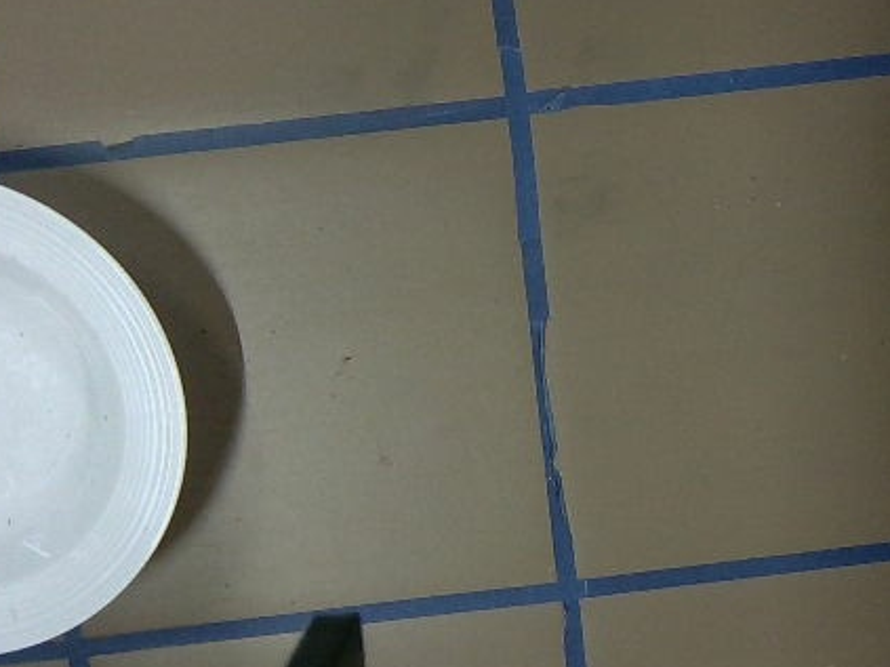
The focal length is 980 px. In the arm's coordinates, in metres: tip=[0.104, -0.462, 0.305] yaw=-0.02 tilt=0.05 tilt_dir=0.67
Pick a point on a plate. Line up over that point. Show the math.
Plate: at (43, 381)
Spot straight below the gripper: (585, 347)
Offset right in the picture ≈ -0.255 m
Offset up in the picture ≈ -0.008 m
Picture right, in the arm's axes = (cos(yaw), sin(yaw)) = (cos(-0.02), sin(-0.02)) = (1.000, -0.020)
Picture up, in the arm's axes = (-sin(yaw), cos(yaw)) = (0.020, 1.000)
Move = offset right * picture right + offset up * picture up = -0.255 * (1.000, -0.020) + (-0.008) * (0.020, 1.000) = (-0.255, -0.003) m
Goal = tip + move = (0.104, -0.462) + (-0.255, -0.003) = (-0.151, -0.465) m
Length of the move = sqrt((-0.255)^2 + (-0.003)^2) = 0.255 m
Lined up before moving (within 0.02 m)? 0.255 >= 0.02, so no
